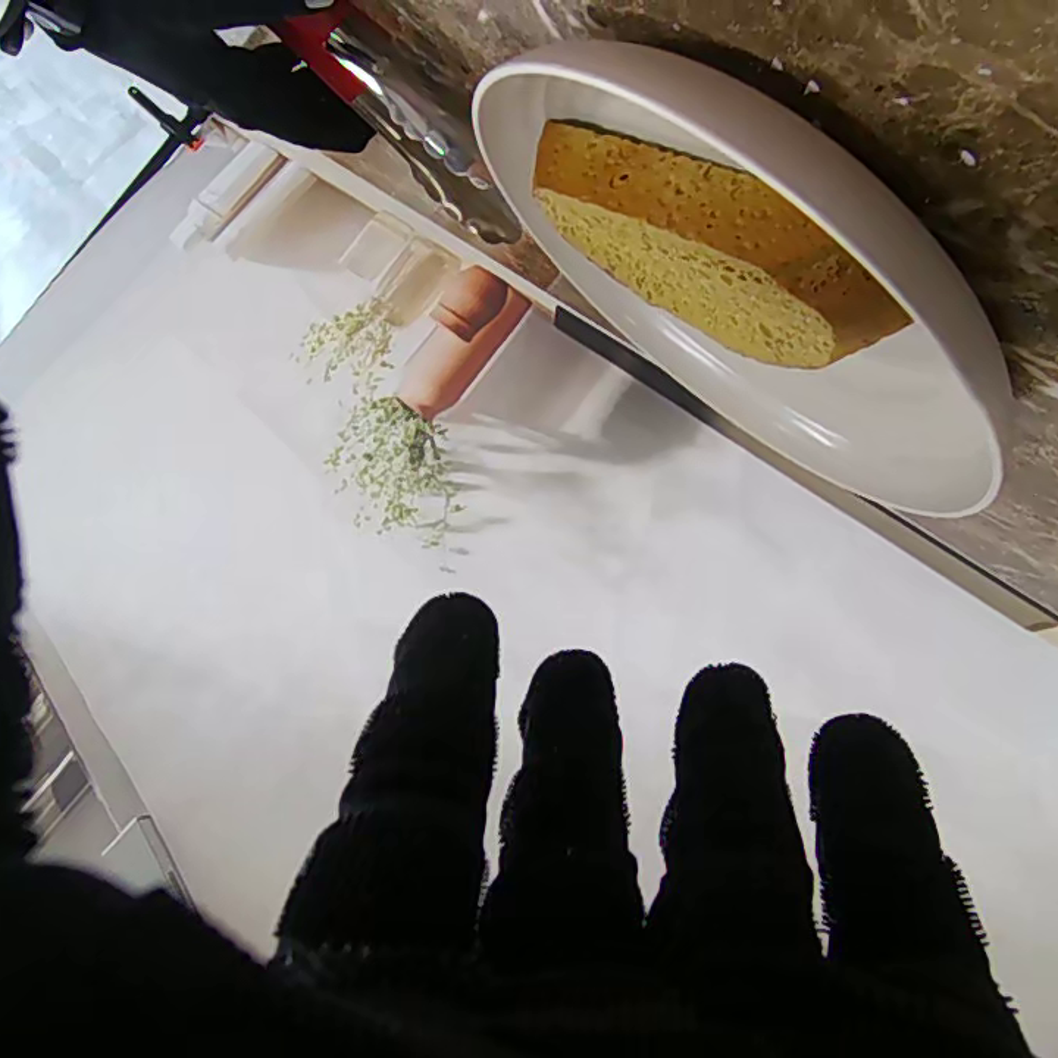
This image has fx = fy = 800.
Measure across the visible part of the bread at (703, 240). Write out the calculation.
True size ≈ 14.7 cm
Edge pixels: (539, 145), (876, 340)
Size in pixels = √((876 - 539)² + (340 - 145)²) = 389 px
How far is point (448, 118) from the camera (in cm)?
43.3
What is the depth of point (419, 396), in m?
0.830
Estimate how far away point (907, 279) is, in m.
0.208
